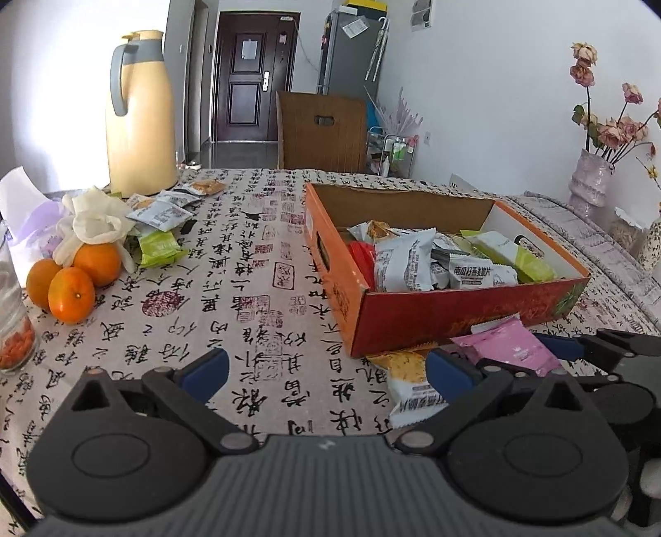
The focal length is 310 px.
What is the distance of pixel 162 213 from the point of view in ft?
1.150

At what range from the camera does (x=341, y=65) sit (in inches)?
98.64

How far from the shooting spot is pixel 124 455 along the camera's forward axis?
0.147 feet

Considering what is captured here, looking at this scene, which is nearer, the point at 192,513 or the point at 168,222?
the point at 192,513

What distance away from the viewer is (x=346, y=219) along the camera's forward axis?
1.394ft

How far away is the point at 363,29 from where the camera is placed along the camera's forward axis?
227.8cm

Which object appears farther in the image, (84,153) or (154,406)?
(84,153)

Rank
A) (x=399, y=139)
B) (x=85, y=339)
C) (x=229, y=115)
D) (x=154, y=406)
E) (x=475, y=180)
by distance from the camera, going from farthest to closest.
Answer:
(x=229, y=115), (x=399, y=139), (x=475, y=180), (x=85, y=339), (x=154, y=406)

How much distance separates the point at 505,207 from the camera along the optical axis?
440mm

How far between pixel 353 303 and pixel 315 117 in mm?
1080

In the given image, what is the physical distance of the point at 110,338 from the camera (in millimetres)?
220

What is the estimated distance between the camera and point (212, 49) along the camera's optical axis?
3272mm

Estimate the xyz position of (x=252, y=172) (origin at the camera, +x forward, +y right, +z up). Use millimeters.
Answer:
(633, -165, 224)

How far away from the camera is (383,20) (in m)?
2.256

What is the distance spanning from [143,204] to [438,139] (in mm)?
1840

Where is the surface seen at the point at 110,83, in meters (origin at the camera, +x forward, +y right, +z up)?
(0.319, -0.338, 0.297)

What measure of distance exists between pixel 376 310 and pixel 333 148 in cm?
109.9

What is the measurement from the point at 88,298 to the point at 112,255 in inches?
2.39

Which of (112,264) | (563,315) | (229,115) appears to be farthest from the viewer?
(229,115)

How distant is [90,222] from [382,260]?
0.992 ft

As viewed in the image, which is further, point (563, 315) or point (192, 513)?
point (563, 315)

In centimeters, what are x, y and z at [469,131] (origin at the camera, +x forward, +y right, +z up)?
(142.9, 77.5, 78.7)

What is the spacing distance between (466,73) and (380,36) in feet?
5.133
